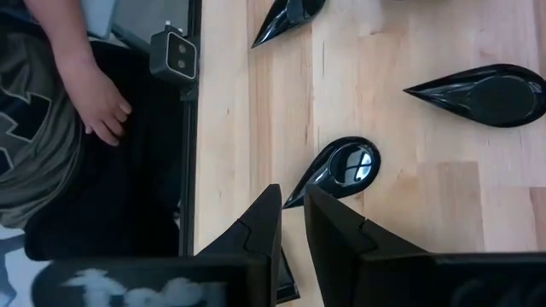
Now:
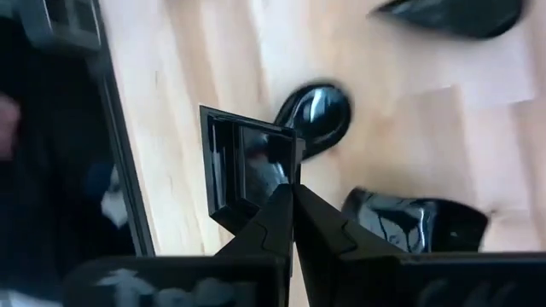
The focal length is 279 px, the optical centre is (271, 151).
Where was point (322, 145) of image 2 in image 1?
[350, 189]
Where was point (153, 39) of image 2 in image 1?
[232, 84]
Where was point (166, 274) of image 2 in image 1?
on the gripper
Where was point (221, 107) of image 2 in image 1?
[273, 144]
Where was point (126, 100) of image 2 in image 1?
[201, 125]
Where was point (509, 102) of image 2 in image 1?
[525, 184]
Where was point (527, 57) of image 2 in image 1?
[544, 148]
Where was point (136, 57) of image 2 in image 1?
[216, 94]
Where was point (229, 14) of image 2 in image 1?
[294, 74]
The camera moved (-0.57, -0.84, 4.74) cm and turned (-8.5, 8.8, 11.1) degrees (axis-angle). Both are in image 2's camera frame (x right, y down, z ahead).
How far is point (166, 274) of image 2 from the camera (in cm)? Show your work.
Same point in image 1: it moves with the camera, so can't triangulate
Depth by eye ≈ 3.3 cm
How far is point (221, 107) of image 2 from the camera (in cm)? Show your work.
Same point in image 1: (273, 144)
Lens distortion: small
With the camera's turn undone = (273, 144) rotated by (8.5, -8.8, -11.1) degrees = (224, 106)
Disparity in x = 224 − 221 = 3 px, too small to triangulate
Depth by eye ≈ 23.5 cm
